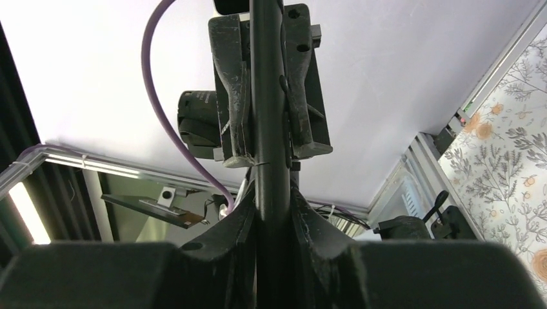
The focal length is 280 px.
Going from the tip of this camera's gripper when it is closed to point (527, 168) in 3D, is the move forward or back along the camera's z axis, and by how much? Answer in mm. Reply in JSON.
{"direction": "forward", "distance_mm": 228}

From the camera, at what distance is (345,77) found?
57.7 cm

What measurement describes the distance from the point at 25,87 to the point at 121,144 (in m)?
0.23

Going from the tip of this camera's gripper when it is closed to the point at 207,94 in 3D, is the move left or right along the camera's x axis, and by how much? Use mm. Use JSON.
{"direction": "left", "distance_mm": 65}

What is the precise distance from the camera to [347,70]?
0.57 m

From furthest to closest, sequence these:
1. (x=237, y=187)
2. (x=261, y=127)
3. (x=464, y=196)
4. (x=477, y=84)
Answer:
(x=237, y=187)
(x=477, y=84)
(x=464, y=196)
(x=261, y=127)

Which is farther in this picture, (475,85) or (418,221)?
(475,85)

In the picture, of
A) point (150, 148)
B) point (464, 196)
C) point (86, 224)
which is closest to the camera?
point (464, 196)

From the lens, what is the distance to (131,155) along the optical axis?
0.74 m

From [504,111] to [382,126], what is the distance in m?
0.24

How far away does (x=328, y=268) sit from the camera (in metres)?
0.04

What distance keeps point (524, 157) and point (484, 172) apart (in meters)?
0.07

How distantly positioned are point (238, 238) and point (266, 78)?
0.219ft

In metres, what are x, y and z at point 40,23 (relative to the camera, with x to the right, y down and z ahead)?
(-0.461, -0.263, 0.540)

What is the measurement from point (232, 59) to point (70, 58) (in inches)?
23.81

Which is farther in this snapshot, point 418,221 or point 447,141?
point 447,141

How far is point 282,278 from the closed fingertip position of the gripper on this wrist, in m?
0.06

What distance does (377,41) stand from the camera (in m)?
0.53

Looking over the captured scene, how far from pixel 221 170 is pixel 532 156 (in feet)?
2.05

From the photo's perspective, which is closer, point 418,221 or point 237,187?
point 418,221

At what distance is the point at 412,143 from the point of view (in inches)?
26.11

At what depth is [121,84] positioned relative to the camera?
61.1cm

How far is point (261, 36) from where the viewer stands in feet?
0.39

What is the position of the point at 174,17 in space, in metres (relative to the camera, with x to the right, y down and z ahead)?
(-0.190, -0.262, 0.517)

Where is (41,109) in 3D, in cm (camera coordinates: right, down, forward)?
(-56.9, -11.8, 67.0)

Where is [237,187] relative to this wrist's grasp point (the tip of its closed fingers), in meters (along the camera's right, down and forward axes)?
(-0.107, 0.066, 0.638)

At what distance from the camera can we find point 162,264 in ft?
0.10
